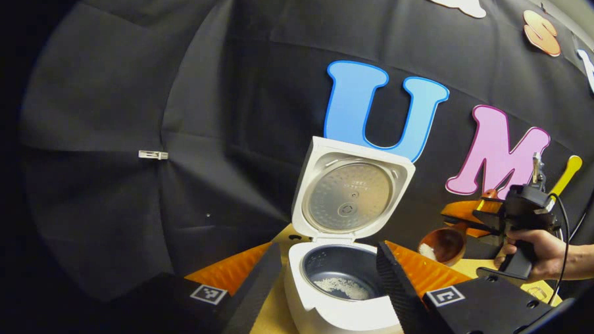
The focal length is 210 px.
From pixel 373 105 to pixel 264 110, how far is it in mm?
316

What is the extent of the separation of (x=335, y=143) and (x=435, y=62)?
1.316 feet

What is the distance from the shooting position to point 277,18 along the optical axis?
19.47 inches

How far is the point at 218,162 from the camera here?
2.237 feet

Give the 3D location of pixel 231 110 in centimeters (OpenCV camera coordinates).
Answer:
(-21.3, -19.6, 62.6)

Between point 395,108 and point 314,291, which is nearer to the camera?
point 314,291

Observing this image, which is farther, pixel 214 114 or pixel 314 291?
pixel 214 114

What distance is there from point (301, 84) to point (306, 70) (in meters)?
0.047

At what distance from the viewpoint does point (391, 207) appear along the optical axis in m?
0.460

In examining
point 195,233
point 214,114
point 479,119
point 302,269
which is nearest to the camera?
point 302,269

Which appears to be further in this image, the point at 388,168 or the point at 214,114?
the point at 214,114

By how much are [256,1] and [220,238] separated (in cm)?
98.8

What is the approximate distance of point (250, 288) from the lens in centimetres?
8.8

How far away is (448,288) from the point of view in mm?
60

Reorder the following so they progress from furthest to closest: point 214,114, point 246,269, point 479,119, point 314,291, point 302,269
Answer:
point 214,114
point 479,119
point 302,269
point 314,291
point 246,269

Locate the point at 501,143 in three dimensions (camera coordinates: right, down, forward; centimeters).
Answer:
(58.3, -6.4, 38.7)

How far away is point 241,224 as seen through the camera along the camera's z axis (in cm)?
77.7

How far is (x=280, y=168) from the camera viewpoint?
650 millimetres

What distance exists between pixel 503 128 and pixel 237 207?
93.2cm

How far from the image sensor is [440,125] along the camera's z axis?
1.496 ft

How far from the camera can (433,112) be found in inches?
17.79

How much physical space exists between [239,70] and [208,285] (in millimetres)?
650

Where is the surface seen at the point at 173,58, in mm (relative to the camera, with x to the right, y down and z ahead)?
(-382, -341, 462)
